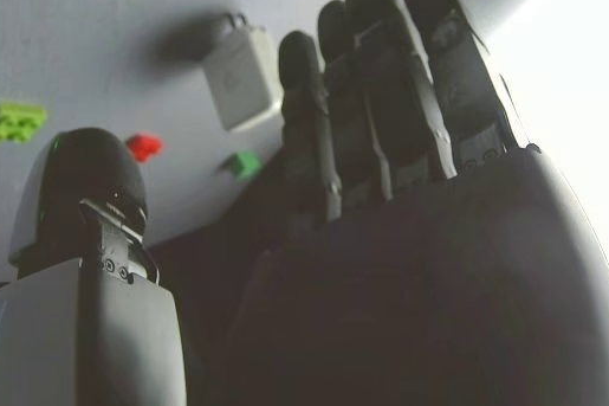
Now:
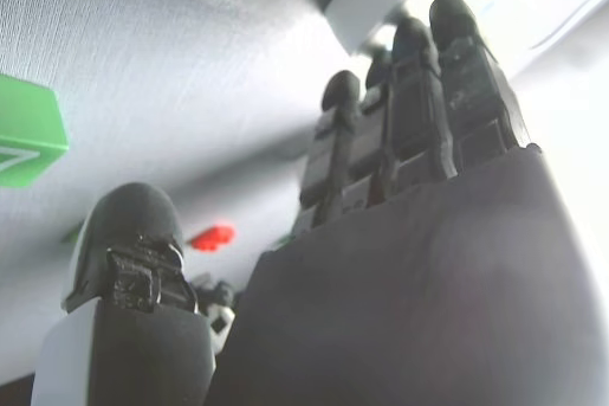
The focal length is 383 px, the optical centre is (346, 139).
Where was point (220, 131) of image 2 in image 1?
[94, 12]
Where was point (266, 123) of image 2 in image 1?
[145, 7]
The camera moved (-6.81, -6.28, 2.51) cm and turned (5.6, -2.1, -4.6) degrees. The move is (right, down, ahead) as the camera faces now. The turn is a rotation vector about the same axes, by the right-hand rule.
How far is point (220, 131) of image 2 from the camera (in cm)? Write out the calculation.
Same point in image 1: (94, 12)
Lens distortion: small
Corrected for the turn = (94, 12) rotated by (-5.6, 2.1, 4.6) degrees = (129, 37)
Shift in y = 37 − 131 = -94 px
Pixels from centre = 37 − 139 = -102 px
Depth = (focal length × move down − pixels from centre × move ahead) ÷ shift = (383 × (-6.28) − (-102) × 2.51) ÷ (-94) = (-2405.24 − (-256.02)) ÷ (-94) = -2149.22 ÷ (-94) = 22.9 cm
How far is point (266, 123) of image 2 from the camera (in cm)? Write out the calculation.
Same point in image 1: (145, 7)
Lens distortion: small
Corrected for the turn = (145, 7) rotated by (-5.6, 2.1, 4.6) degrees = (177, 35)
Shift in x = 177 − 266 = -89 px
Pixels from centre = 177 − 346 = -169 px
Depth = (focal length × move right − pixels from centre × move ahead) ÷ shift = (383 × (-6.81) − (-169) × 2.51) ÷ (-89) = (-2608.23 − (-424.19)) ÷ (-89) = -2184.04 ÷ (-89) = 24.5 cm
